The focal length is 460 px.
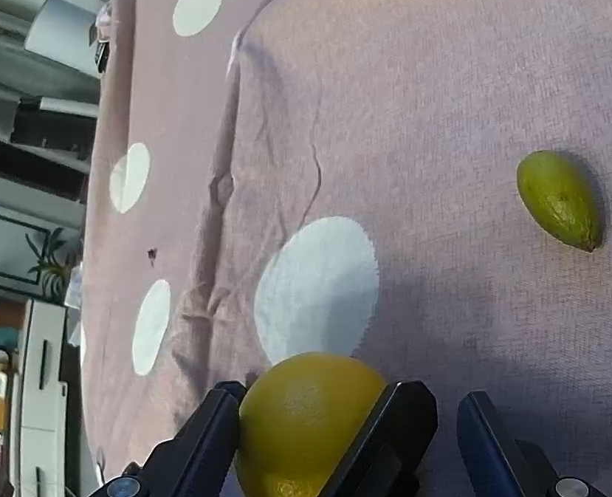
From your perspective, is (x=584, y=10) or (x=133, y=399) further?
(x=133, y=399)

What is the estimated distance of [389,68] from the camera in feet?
0.621

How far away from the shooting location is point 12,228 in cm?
197.8

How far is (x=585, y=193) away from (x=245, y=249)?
154 mm

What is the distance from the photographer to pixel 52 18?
90.0cm

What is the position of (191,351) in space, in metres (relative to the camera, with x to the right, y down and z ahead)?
(-0.054, 0.047, 0.203)

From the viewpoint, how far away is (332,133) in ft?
0.687

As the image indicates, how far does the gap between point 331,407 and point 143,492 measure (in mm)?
52

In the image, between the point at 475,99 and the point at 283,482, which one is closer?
the point at 283,482

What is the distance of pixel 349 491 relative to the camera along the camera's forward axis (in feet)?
0.272

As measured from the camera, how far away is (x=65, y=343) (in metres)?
1.831

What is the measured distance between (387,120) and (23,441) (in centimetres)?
205.0

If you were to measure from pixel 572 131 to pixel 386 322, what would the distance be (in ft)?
0.290

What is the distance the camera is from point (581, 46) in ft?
0.388

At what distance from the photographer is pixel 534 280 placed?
11.5cm

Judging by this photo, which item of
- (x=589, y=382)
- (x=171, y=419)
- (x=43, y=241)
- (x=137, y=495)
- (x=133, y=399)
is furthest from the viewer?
(x=43, y=241)

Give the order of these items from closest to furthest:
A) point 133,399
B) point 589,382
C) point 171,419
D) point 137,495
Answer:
point 137,495 → point 589,382 → point 171,419 → point 133,399

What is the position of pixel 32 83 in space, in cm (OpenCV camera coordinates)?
(-87.8, -53.5, 119.3)

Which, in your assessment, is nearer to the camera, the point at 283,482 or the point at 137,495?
the point at 137,495

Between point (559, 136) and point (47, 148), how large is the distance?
1.397 meters

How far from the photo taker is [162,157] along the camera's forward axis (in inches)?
15.16

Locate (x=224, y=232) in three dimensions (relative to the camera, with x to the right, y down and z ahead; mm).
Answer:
(-40, -8, 224)

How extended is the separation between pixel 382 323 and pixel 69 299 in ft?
3.167
